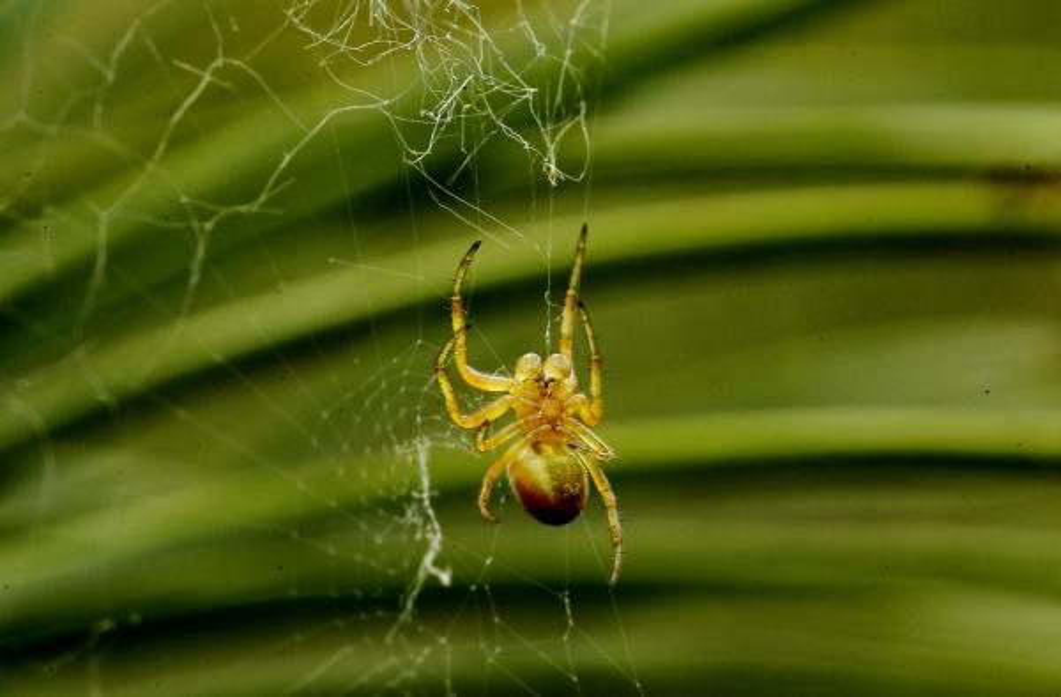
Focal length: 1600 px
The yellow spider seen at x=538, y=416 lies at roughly 6.1 cm from the camera.
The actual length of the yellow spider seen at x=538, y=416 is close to 1.4 cm.
